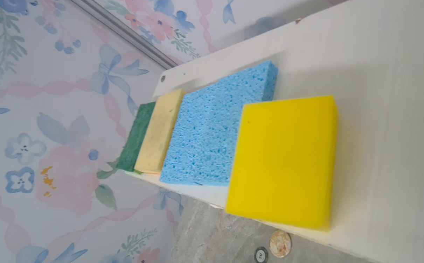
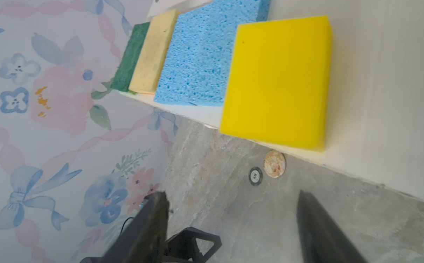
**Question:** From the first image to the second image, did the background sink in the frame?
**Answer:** no

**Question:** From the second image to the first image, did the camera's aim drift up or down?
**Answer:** up

